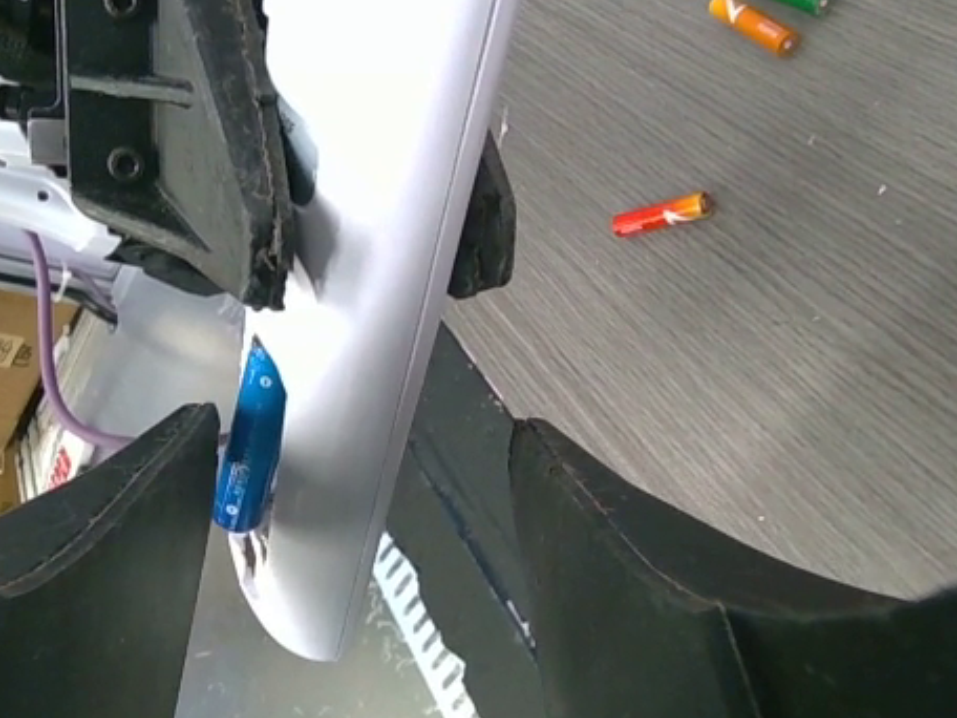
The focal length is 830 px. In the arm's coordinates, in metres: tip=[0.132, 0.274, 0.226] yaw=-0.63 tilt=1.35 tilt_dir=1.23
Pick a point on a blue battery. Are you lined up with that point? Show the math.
Blue battery: at (250, 462)
Where the gripper would land, going straight down: (361, 423)
Gap right in the picture ≈ -0.012 m
Gap up in the picture ≈ -0.007 m
Picture right, in the arm's axes = (cos(yaw), sin(yaw)) = (cos(-0.63), sin(-0.63)) = (0.808, -0.589)
Picture up, in the arm's axes = (-sin(yaw), cos(yaw)) = (0.589, 0.808)
Move = gap right · picture right + gap up · picture up = -0.012 · (0.808, -0.589) + (-0.007) · (0.589, 0.808) = (-0.014, 0.001) m
New position = tip + move = (0.132, 0.274) + (-0.014, 0.001) = (0.118, 0.275) m
Length of the move = √((-0.014)² + 0.001²) = 0.014 m
Lined up (within 0.02 m)? 0.014 < 0.02, so yes
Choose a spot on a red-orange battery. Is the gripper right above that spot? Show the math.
Red-orange battery: at (689, 208)
Where the gripper would land, going straight down: (361, 423)
Gap right in the picture ≈ -0.038 m, ignoring height (the point only appears right of the landing spot because of the viewpoint)
Gap up in the picture ≈ 0.123 m
Picture right, in the arm's axes = (cos(yaw), sin(yaw)) = (cos(-0.63), sin(-0.63)) = (0.808, -0.589)
Picture up, in the arm's axes = (-sin(yaw), cos(yaw)) = (0.589, 0.808)
Move = gap right · picture right + gap up · picture up = -0.038 · (0.808, -0.589) + 0.123 · (0.589, 0.808) = (0.042, 0.122) m
New position = tip + move = (0.132, 0.274) + (0.042, 0.122) = (0.174, 0.396) m
Length of the move = √(0.042² + 0.122²) = 0.129 m
Lined up (within 0.02 m)? 0.129 ≥ 0.02, so no
